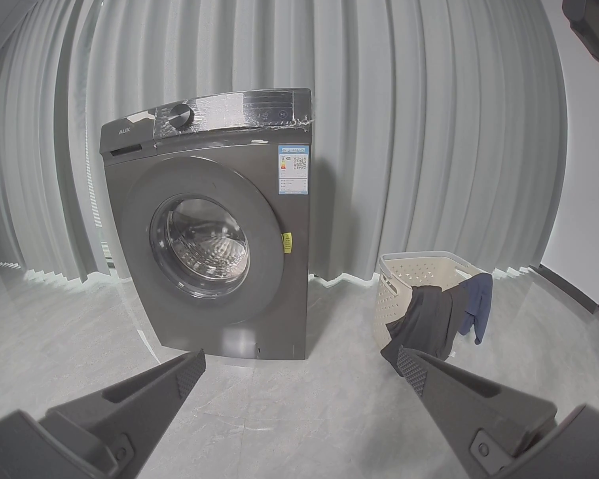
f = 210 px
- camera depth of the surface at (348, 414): 0.490 m
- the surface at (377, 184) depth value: 0.978 m
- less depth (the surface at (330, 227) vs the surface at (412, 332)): the surface at (412, 332)
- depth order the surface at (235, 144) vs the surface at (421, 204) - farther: the surface at (421, 204)
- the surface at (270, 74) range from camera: 0.826 m
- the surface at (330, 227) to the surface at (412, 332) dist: 0.633 m
